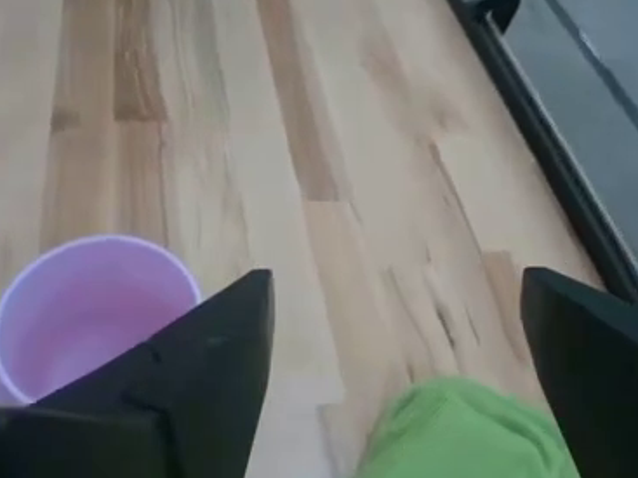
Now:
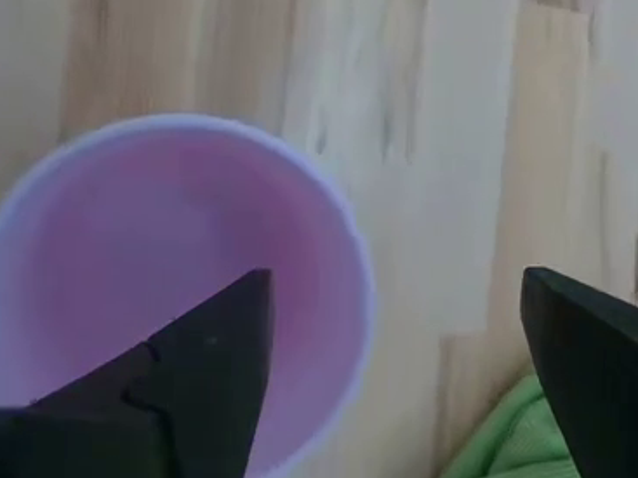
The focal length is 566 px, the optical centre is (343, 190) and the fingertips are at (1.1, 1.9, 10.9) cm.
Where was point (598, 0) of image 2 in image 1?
[350, 192]
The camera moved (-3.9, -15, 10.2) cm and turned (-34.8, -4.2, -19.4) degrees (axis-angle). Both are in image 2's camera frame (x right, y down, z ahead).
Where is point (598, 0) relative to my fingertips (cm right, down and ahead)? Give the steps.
In image 1: (350, 192)
Lens distortion: small
Corrected for the turn = (350, 192) rotated by (34.8, 4.2, 19.4) degrees = (465, -182)
Parallax in y = -182 - 0 = -182 px
Pixels from centre = -182 - 190 = -372 px
Depth = (focal length · move down - pixels from centre · move ahead) / parallax = (566 · (-15) - (-372) · 10.2) / (-182) = (-8490 - (-3794.4)) / (-182) = -4695.6 / (-182) = 25.8 cm
Right of the camera ≈ 11.8 cm
Down from the camera ≈ -8.7 cm
From the fingertips = (right, down, depth) - fingertips = (11.8, -8.7, 25.8) - (1.1, 1.9, 10.9) = (10.7, -10.6, 14.9) cm
Between the fingers? no
